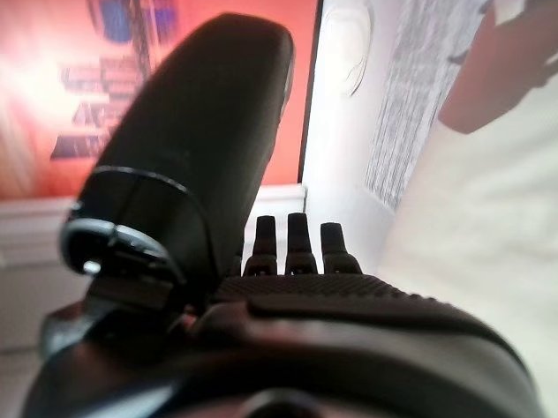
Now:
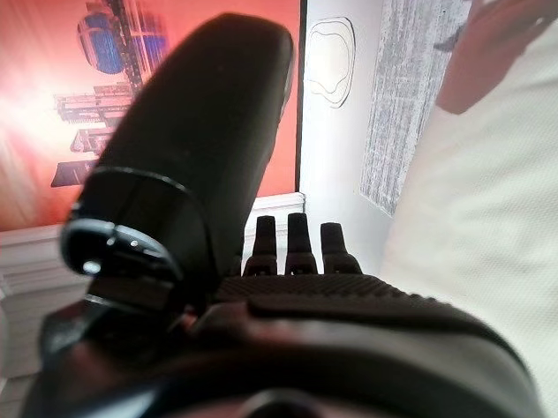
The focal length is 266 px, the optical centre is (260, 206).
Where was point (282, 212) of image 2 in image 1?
[283, 206]
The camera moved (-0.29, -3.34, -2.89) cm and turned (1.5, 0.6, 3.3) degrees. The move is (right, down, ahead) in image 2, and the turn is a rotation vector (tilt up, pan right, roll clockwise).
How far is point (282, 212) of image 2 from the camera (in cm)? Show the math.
Match in image 1: (283, 206)
Lens distortion: small
With the camera's turn undone = (283, 206) rotated by (-1.5, -0.6, -3.3) degrees = (280, 212)
Parallax in x = 280 − 282 = -2 px, too small to triangulate
Depth ≈ 299.1 cm
